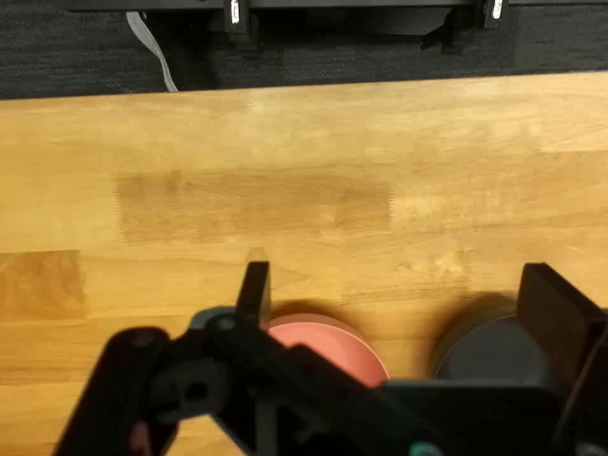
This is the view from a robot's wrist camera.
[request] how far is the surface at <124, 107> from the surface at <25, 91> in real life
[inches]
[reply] 39.1 in
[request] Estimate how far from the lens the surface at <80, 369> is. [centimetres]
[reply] 51.4 cm
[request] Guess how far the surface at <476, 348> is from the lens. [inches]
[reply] 19.5 in
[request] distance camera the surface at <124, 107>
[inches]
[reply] 17.5 in
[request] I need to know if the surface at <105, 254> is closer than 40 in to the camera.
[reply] yes
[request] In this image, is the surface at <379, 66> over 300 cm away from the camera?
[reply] no
